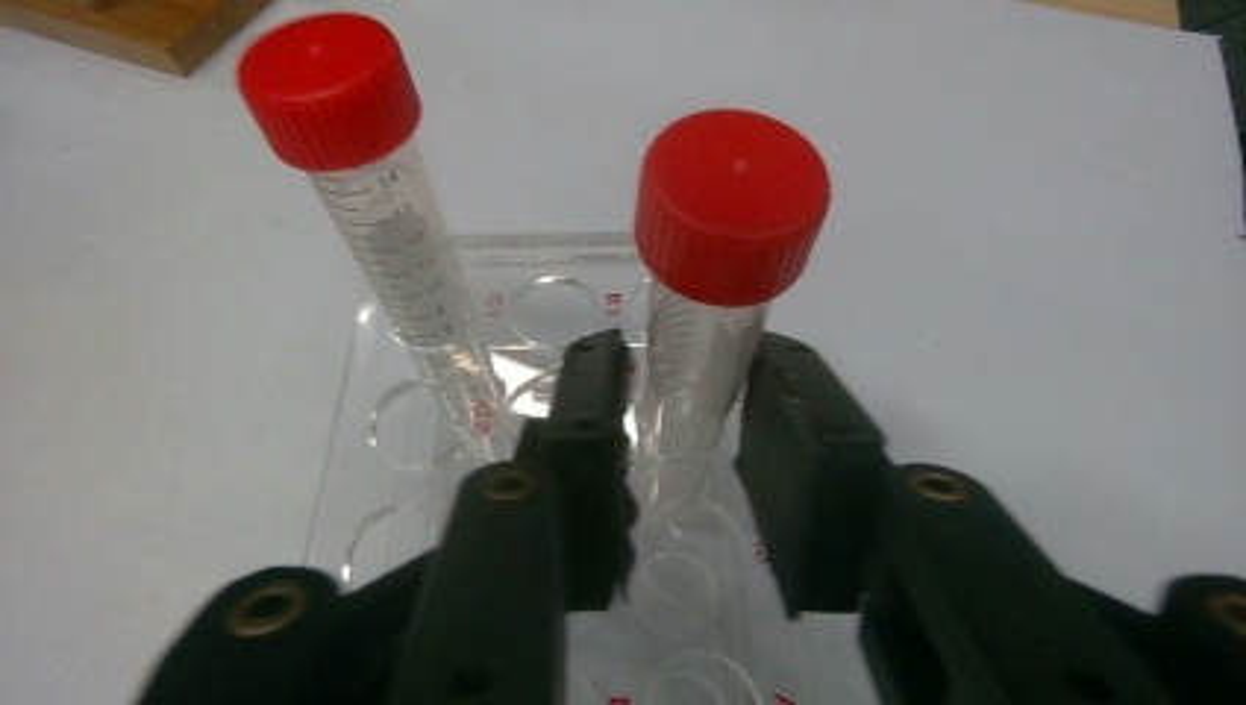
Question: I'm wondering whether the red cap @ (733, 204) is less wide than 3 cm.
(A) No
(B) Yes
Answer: B

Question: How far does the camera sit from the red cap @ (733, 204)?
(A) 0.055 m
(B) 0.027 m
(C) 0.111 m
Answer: A

